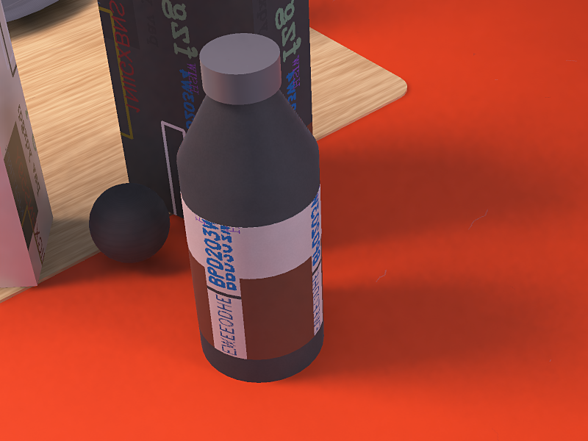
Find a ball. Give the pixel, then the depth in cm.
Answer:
(129, 223), 49.4 cm

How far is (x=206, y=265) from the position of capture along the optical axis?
16.64 inches

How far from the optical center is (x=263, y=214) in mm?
397

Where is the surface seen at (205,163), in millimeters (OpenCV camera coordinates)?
(-34, -22, 394)

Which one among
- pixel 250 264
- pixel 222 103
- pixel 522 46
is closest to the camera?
pixel 222 103

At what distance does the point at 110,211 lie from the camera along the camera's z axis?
495 mm

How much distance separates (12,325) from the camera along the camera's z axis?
0.491m

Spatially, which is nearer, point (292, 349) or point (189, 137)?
point (189, 137)

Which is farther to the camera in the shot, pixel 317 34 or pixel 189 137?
pixel 317 34

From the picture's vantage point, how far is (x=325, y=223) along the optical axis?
1.775ft

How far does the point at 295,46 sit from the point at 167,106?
0.074 meters

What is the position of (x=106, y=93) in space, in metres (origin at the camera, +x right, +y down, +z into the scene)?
(-0.117, -0.079, 0.644)

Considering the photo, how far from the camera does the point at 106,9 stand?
1.598ft

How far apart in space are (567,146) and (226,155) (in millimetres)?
268

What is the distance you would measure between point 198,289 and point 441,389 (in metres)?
0.114

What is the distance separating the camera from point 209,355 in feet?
1.521

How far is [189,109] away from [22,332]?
0.132 m

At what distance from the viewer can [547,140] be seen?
0.591 meters
